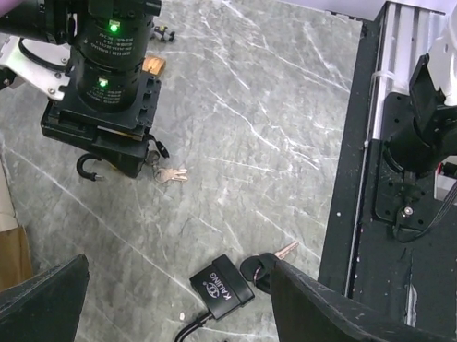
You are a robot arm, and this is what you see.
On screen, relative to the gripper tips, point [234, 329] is lower.
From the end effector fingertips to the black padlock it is 23.1 cm.
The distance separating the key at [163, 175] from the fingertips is 30.8 cm.
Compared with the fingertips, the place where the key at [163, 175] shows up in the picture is higher.
